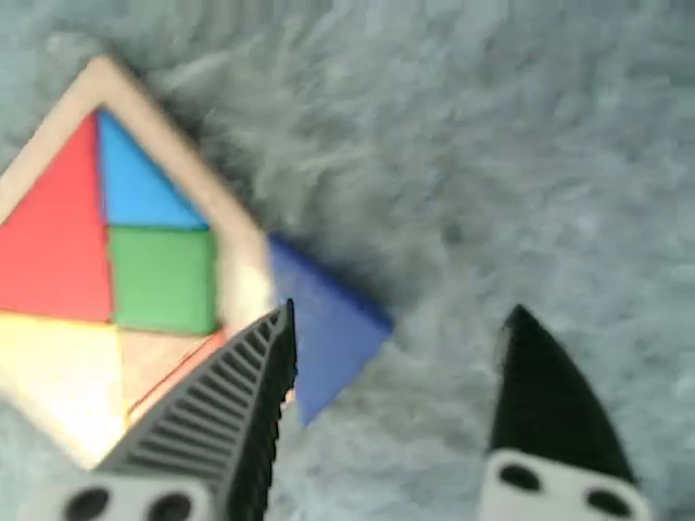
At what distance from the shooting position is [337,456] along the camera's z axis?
0.600 ft

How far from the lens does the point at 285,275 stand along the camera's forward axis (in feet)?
0.512

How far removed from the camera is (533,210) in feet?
0.480

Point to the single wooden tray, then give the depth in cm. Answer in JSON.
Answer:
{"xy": [102, 83], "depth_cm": 14.7}

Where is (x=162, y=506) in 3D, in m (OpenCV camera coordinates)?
(-0.026, 0.035, 0.070)

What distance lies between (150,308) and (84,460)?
0.270 ft

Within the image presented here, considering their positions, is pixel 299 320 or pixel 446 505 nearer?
pixel 299 320

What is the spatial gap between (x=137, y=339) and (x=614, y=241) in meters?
0.157

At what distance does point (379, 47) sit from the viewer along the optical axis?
14.0 centimetres

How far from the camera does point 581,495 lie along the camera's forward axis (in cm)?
7.1

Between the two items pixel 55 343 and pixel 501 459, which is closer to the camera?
pixel 501 459

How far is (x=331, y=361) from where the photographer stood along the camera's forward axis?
16.3 centimetres

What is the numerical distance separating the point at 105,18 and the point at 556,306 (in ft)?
0.542

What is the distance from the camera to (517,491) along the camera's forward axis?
0.234 feet

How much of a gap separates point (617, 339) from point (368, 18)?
12.2cm

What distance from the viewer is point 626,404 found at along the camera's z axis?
15.9cm

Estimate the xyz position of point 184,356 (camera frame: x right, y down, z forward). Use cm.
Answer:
(-5.6, 3.3, 16.9)
